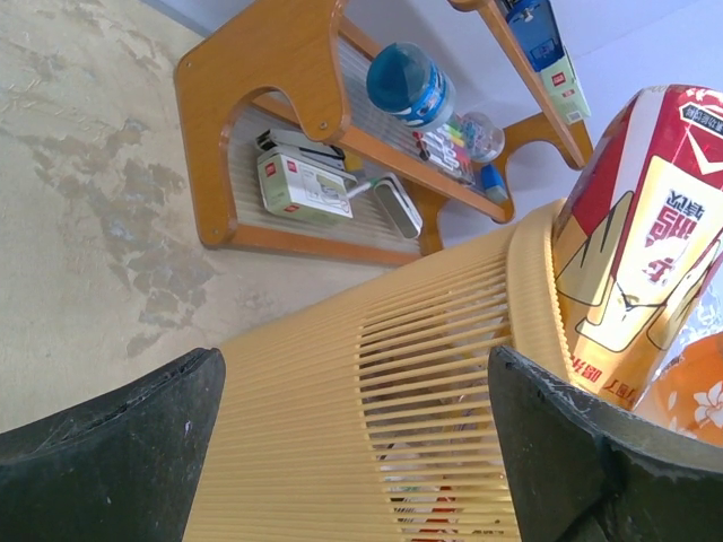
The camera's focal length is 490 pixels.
Prompt: distance from camera to the surface at [410, 123] (centimetres)?
Response: 47.3

Prompt: i need the depth for the surface at [89, 445]
Report lengths in centimetres.
Response: 7.9

Prompt: Determine the distance from the surface at [410, 123] to the surface at [54, 425]. Report lengths in centimetres.
Response: 43.5

Prompt: Tell which is farther away: the surface at [521, 337] or the surface at [54, 425].
Response: surface at [521, 337]

